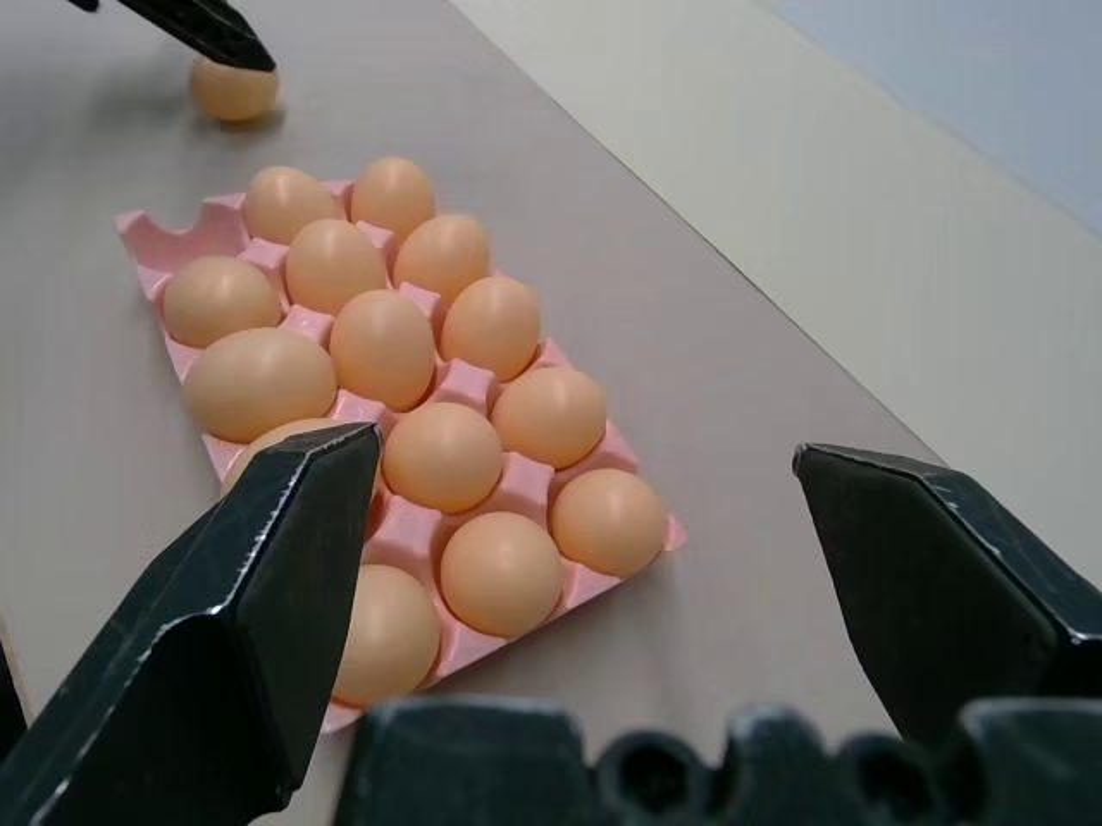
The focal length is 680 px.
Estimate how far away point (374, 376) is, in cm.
24.4
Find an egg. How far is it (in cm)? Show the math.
Pixel: (262, 379)
Endpoints: (186, 406), (328, 357)
Size in pixels = sqrt((328 - 186)^2 + (406 - 357)^2) = 150 px
Physical size ≈ 4.8 cm
Distance = focal length * physical size / size in pixels = 680 * 4.8 / 150 = 21.8 cm
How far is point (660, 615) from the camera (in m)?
0.246
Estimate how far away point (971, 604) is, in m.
0.064
